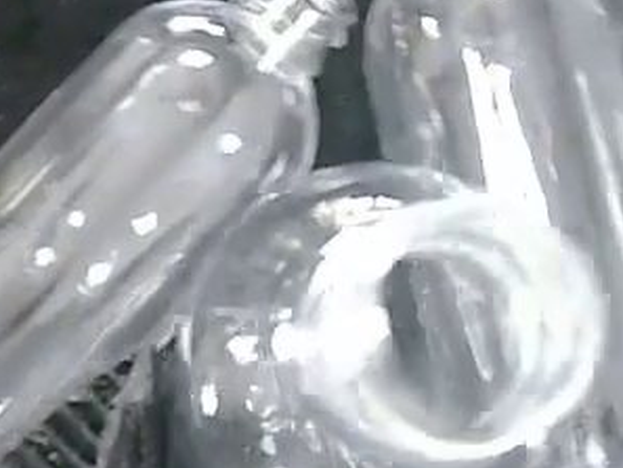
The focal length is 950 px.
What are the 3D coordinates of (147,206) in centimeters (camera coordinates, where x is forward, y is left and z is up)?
(14.8, 2.6, 0.4)

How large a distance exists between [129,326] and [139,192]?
2.1 centimetres

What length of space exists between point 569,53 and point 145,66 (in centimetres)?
7.2

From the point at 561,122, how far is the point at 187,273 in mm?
67

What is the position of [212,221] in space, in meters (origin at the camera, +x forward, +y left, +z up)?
(0.149, 0.015, 0.002)

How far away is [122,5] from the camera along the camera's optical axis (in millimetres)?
192

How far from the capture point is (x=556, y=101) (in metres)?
0.162

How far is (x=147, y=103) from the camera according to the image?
6.01 inches

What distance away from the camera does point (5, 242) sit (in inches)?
5.76

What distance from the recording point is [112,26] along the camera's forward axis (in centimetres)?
19.1

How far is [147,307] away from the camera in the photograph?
0.481 ft

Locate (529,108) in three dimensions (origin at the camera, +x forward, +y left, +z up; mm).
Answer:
(161, -36, 21)

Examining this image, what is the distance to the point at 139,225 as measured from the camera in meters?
0.147

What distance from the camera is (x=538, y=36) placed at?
0.165 metres

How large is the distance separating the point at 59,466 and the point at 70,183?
55 mm

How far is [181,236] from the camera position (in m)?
0.148
